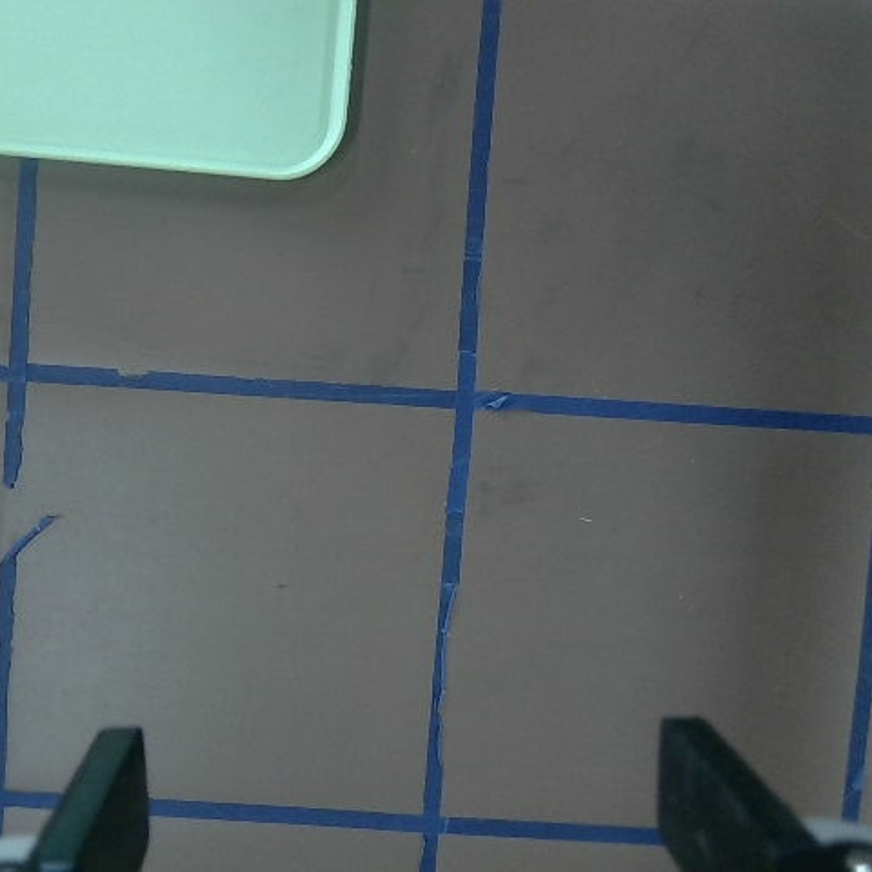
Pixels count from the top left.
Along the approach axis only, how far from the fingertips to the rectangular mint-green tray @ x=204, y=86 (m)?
0.311 m
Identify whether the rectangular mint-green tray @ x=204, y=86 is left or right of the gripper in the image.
left
